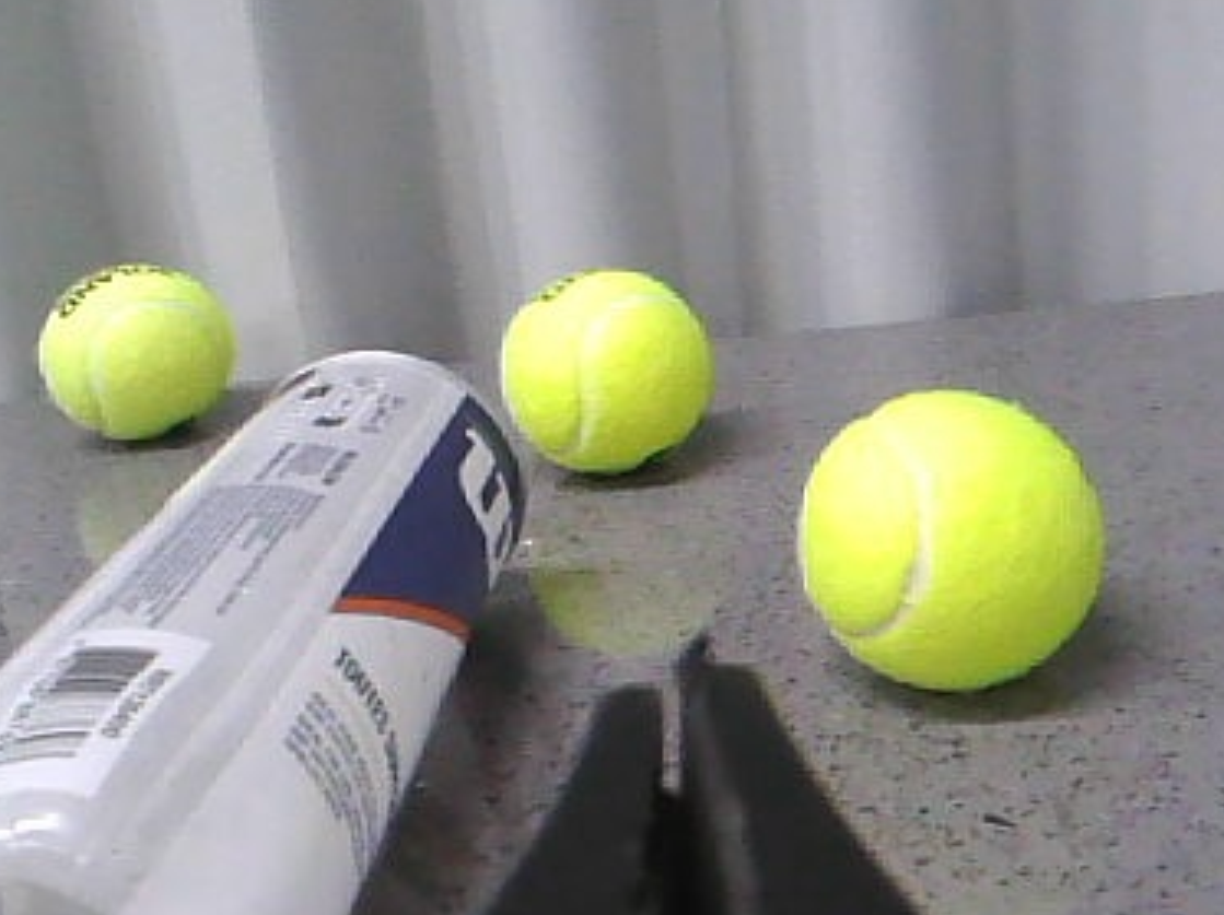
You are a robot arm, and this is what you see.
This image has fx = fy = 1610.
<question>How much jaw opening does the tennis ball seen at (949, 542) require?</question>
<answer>Probably around 2.6 inches.</answer>
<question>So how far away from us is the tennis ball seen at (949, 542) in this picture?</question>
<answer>Around 13.3 inches.</answer>
